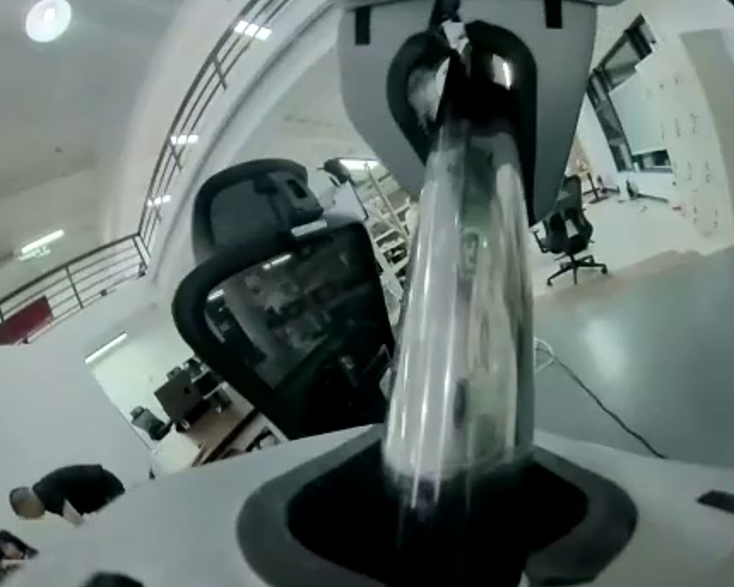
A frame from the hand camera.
Work out which of the surface at (260, 262) and the surface at (574, 190) is closer to the camera.
The surface at (260, 262).
What's the difference between how far the surface at (218, 452) is and how far the surface at (240, 255) is from the camera? [metres]
2.49 metres.
Let me check the distance from the surface at (589, 426) to the surface at (240, 255). [metres]
1.22 metres.
What distance is the surface at (543, 339) from the camera at? [metres]
1.30 metres.
